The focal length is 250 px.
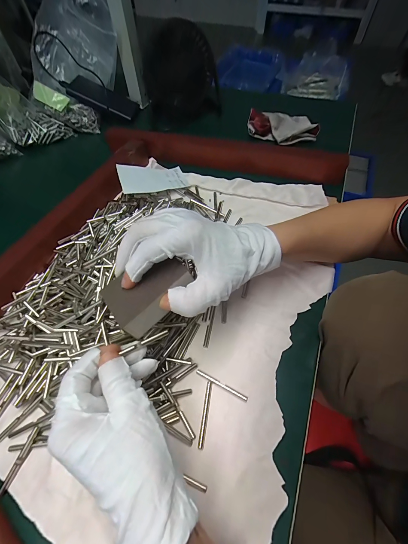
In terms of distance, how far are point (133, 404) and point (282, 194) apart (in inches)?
13.47

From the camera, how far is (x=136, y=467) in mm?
140

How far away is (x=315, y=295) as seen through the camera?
0.286m

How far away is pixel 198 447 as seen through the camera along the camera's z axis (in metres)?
0.215

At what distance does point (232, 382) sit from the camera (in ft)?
0.795

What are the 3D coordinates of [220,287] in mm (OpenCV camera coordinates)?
(13, 12, 195)

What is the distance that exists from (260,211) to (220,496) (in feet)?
1.063

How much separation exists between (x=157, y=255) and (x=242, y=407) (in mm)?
161

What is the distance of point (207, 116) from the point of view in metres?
0.526

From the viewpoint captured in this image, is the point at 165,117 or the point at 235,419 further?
the point at 165,117

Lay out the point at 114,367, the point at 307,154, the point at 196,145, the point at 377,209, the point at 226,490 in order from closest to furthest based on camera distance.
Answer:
the point at 114,367
the point at 226,490
the point at 377,209
the point at 307,154
the point at 196,145

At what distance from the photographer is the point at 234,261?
0.203 meters

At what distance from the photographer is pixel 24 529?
0.195 m

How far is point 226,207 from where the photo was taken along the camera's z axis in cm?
37.5

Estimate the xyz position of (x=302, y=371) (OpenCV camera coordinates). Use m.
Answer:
(0.098, 0.099, 0.246)

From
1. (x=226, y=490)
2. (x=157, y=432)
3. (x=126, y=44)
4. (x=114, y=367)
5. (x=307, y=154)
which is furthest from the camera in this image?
(x=126, y=44)

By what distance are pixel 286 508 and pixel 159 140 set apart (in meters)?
0.493

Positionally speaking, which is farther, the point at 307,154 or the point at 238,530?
the point at 307,154

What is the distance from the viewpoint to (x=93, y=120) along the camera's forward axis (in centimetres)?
49.6

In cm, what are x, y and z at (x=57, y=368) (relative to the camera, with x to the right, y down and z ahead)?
(-14.4, 9.4, 24.4)

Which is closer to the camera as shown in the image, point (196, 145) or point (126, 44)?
point (196, 145)

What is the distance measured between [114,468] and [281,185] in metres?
0.390
